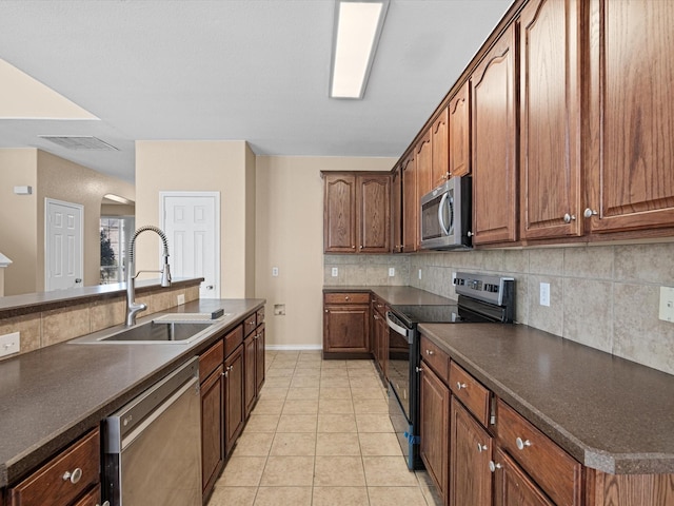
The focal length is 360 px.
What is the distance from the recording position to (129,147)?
4648mm

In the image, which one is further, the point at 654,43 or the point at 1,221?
the point at 1,221

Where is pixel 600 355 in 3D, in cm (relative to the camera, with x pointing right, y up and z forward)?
(103, -40, 142)

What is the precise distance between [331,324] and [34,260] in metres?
4.07

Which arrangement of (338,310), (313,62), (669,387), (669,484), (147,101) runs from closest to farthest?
1. (669,484)
2. (669,387)
3. (313,62)
4. (147,101)
5. (338,310)

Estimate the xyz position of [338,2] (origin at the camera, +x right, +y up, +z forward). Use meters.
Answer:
(0.01, 1.34, 1.94)

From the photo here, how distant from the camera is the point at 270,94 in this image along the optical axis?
3.10 m

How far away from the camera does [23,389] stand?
3.49 feet

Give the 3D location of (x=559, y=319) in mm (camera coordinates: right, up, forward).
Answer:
(1079, -324, 1755)

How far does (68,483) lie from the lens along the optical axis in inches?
33.6

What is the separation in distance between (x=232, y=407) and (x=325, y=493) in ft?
2.42

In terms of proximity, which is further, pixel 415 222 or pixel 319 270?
pixel 319 270

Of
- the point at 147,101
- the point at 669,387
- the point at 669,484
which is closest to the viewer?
the point at 669,484

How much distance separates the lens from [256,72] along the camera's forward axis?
2.74 m

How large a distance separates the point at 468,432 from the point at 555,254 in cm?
99

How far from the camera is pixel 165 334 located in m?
2.23

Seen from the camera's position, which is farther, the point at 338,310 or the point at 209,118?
the point at 338,310

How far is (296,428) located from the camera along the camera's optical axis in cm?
273

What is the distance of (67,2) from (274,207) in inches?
122

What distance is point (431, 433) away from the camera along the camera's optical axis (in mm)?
1907

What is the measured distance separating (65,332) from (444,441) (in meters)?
1.79

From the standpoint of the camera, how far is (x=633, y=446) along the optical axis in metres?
0.76

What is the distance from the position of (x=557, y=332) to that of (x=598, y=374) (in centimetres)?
60
